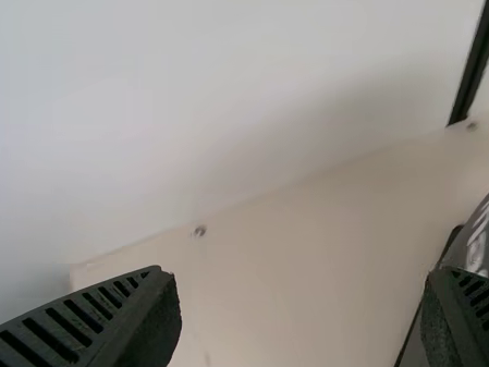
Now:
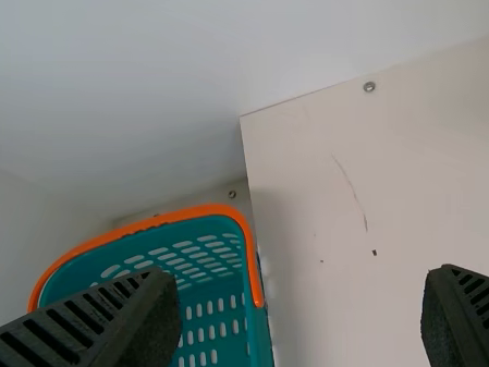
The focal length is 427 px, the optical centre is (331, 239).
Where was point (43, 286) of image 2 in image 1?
out of view
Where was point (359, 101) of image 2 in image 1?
[192, 245]
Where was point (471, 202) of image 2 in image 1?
[300, 327]
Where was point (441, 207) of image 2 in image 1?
[276, 335]
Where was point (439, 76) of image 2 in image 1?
[261, 218]
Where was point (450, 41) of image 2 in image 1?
[267, 188]
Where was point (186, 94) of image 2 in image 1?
[5, 256]
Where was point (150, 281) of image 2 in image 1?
on the gripper
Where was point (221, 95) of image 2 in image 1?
[47, 253]
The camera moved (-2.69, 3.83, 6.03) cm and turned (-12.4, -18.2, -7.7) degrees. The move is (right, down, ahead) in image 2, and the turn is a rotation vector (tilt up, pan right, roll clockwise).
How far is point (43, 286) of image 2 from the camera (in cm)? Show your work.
Match in image 1: out of view, so can't triangulate
Depth ≈ 47.6 cm
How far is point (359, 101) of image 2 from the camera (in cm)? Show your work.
Match in image 1: (192, 245)
Lens distortion: small
Without the rotation = (192, 245) rotated by (12.4, 18.2, 7.7) degrees = (337, 144)
Shift in y = 144 - 101 = 43 px
Pixels from centre = 144 - 239 = -95 px
Depth = (focal length * move down - pixels from centre * move ahead) / shift = (427 * 3.83 - (-95) * 6.03) / 43 = (1635.41 - (-572.85)) / 43 = 2208.26 / 43 = 51.4 cm
